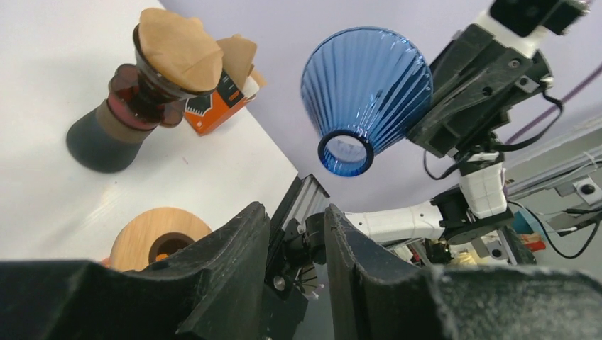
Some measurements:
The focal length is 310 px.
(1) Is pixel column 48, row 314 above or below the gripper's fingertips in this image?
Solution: below
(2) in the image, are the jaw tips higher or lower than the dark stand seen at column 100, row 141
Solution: lower
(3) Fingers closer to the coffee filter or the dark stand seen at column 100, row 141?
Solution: coffee filter
